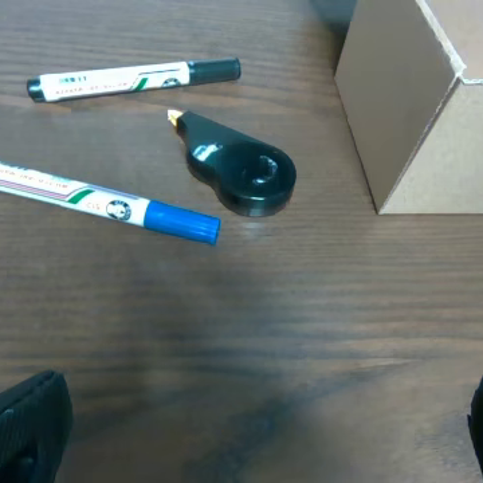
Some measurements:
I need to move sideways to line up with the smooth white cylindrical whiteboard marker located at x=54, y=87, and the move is 5.2 inches to the left.
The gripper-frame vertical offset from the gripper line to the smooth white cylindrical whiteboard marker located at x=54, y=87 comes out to 1.6 inches up.
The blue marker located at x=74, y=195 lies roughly 6.9 inches from the fingertips.
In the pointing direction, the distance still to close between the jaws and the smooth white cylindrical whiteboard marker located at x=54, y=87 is 8.4 inches.
